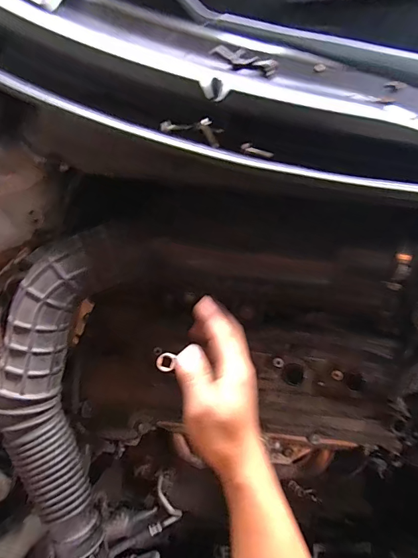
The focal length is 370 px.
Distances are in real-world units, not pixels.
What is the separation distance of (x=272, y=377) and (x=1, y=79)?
0.47 m

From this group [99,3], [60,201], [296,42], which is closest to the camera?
[296,42]

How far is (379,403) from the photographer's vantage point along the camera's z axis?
475 millimetres

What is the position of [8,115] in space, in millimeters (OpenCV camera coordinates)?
(-261, -213, 490)

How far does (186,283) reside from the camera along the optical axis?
0.49 m

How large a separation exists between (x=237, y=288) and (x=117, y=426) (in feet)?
0.81

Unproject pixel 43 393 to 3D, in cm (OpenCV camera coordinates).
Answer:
(-18.6, 12.9, 41.5)

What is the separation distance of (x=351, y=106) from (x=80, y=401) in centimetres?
46.5

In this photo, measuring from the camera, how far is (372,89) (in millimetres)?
391

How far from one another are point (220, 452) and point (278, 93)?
13.86 inches

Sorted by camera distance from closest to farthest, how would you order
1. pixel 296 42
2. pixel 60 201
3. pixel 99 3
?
pixel 296 42 → pixel 99 3 → pixel 60 201

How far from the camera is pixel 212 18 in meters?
0.38

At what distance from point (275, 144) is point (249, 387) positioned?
0.25m

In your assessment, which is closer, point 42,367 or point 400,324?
point 42,367

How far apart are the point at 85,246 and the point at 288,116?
10.41 inches

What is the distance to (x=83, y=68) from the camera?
1.399 feet

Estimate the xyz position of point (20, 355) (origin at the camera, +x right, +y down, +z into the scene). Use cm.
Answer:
(-20.8, 8.5, 40.8)

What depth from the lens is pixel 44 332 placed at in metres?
0.41

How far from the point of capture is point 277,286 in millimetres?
489

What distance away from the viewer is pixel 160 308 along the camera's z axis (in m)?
0.48

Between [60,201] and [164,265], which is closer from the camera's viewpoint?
[164,265]

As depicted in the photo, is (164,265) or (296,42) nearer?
(296,42)

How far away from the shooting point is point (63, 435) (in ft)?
1.41
